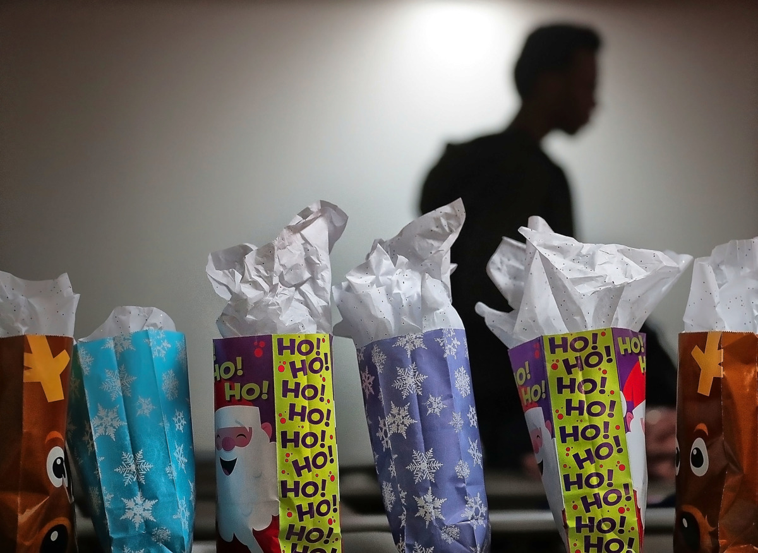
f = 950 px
the silhouetted person distance to camera (m)	2.0
